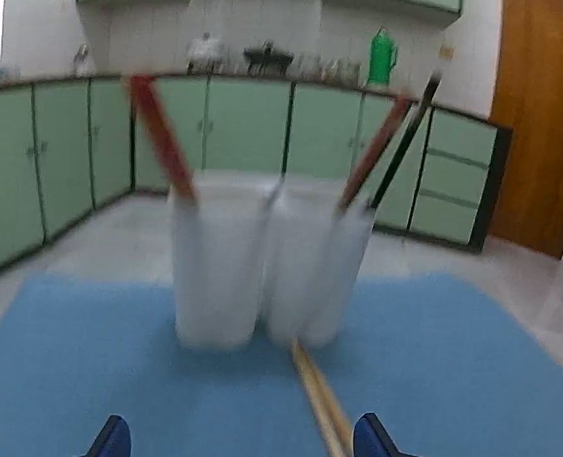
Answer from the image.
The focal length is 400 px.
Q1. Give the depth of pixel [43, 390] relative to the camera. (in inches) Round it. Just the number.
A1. 9

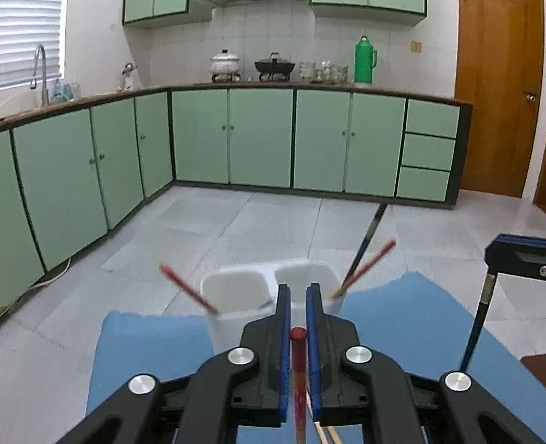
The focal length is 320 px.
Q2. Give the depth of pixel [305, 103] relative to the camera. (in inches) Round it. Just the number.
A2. 76

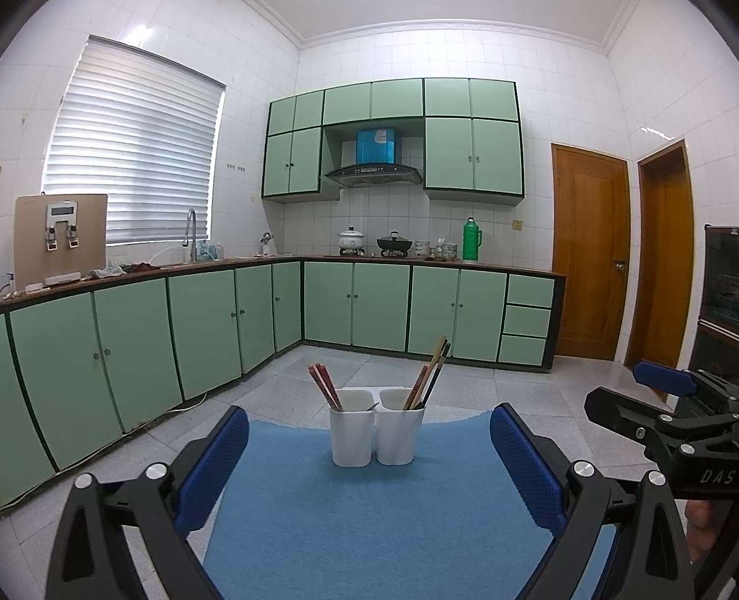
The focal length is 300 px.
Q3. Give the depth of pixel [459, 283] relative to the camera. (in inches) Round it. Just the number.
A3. 83

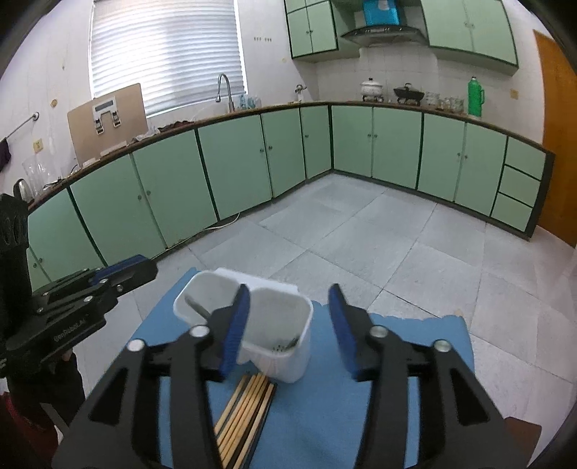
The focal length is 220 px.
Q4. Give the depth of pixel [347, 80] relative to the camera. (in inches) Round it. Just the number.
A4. 79

